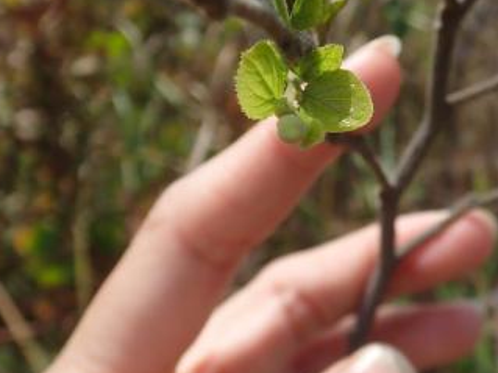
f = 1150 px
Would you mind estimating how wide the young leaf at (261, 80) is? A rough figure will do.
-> 1 cm
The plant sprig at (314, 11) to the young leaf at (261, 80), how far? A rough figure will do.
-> 2 cm
